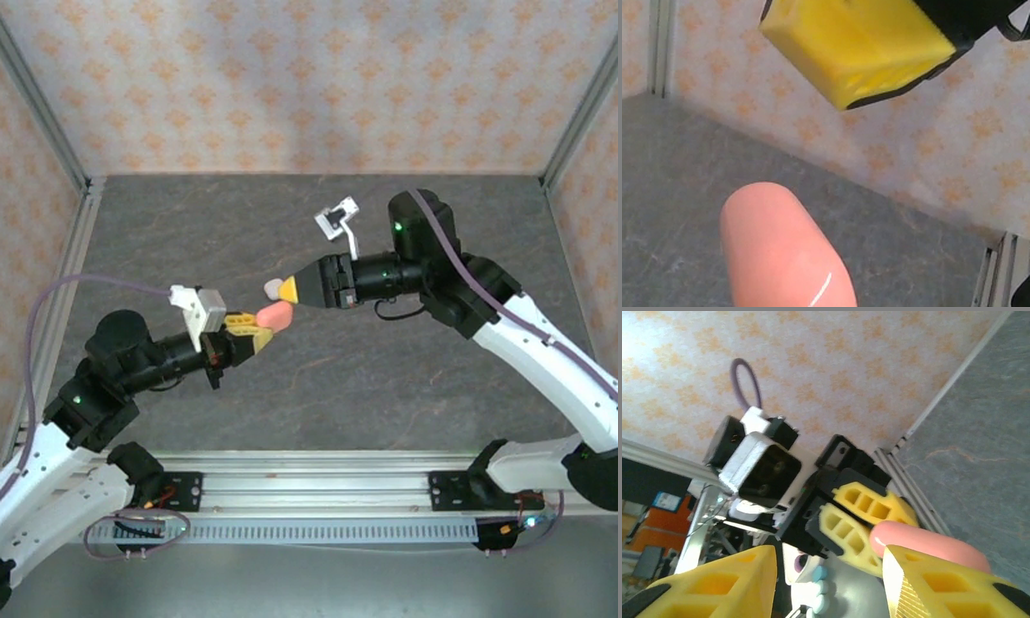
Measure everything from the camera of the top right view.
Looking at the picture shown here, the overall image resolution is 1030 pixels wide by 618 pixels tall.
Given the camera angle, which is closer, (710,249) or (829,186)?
(710,249)

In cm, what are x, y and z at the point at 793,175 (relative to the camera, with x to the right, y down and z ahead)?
(-5.6, 3.8, 77.8)

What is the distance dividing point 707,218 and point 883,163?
1.141ft

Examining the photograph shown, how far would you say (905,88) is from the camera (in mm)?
149

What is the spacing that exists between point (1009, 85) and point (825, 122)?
31.2 cm

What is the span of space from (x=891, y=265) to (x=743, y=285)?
577 millimetres

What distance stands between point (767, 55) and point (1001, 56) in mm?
394

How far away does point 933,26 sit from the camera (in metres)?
0.143

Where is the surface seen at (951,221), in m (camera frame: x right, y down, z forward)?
(0.219, 0.119, 0.823)

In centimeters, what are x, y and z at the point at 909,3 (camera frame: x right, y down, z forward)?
(2.4, -4.3, 14.0)

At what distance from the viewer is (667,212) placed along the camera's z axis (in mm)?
614

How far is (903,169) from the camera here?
32.53 inches

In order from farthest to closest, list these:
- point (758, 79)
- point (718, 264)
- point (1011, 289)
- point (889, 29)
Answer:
1. point (758, 79)
2. point (1011, 289)
3. point (718, 264)
4. point (889, 29)

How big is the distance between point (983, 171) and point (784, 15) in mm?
716

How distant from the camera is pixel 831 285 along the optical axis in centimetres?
7.7

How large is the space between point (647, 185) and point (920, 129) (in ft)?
1.456

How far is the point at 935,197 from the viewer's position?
81.9cm

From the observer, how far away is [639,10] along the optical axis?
86.3cm

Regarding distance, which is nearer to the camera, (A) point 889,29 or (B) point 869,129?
(A) point 889,29

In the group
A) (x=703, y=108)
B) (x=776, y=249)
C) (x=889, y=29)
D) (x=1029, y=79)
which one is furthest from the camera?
(x=703, y=108)

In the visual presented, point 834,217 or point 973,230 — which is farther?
point 973,230

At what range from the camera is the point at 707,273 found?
53.3cm

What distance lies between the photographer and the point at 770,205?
0.098 m
